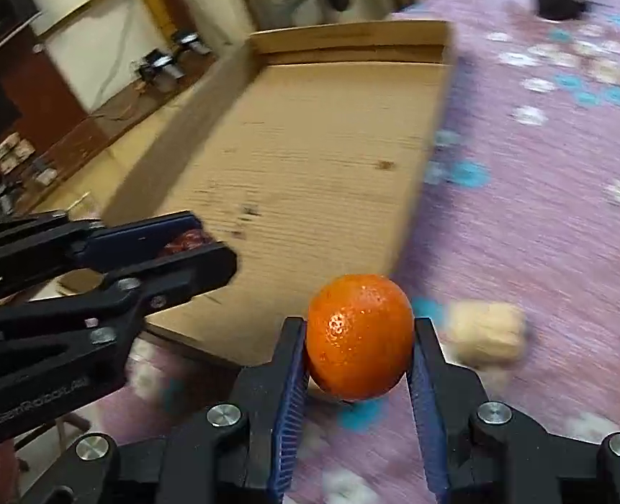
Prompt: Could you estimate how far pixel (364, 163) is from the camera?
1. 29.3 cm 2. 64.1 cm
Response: 1

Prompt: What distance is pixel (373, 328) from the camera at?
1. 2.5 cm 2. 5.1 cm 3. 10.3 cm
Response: 3

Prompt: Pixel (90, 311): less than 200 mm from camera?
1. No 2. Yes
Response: 2

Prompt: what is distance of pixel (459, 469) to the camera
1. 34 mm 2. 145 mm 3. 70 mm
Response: 3

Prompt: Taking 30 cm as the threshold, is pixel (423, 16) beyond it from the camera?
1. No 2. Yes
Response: 2

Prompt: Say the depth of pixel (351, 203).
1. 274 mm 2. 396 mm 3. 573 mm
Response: 1

